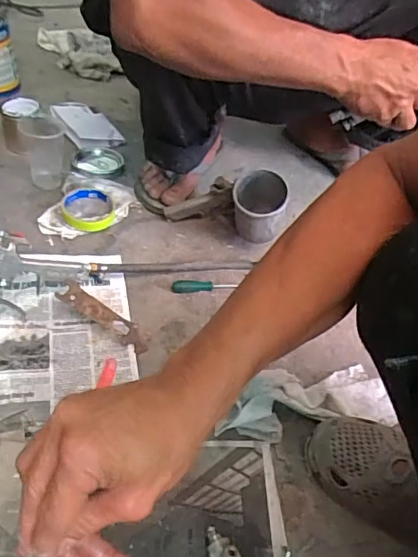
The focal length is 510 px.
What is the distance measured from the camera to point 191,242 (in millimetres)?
878

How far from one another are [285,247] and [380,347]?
3.65 inches

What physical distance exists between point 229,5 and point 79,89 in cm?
77.3

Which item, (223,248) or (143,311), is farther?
(223,248)

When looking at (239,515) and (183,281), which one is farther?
(183,281)

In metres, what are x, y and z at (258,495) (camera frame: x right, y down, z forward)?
(0.056, 0.246, 0.554)

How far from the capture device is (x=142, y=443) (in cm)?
27.7

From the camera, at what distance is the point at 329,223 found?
0.339 m

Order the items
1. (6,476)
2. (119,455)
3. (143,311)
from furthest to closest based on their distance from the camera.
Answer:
(143,311) > (6,476) > (119,455)

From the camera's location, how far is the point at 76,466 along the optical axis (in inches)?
10.25

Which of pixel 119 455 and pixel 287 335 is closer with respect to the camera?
pixel 119 455

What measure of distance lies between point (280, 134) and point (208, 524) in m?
0.834

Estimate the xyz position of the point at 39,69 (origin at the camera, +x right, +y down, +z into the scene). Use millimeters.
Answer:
(-413, -502, 1302)

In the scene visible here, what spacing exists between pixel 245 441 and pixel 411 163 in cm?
38.9

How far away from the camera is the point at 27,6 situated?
1.537 m

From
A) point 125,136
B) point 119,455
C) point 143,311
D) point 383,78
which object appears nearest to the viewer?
point 119,455

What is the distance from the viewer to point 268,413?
0.615 metres

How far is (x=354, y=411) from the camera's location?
0.640 m

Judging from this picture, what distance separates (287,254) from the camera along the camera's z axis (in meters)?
0.345

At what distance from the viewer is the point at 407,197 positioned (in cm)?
33.8

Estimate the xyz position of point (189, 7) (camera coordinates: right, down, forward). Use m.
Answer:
(-0.020, -0.274, 0.556)

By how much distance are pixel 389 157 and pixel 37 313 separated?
0.529 meters
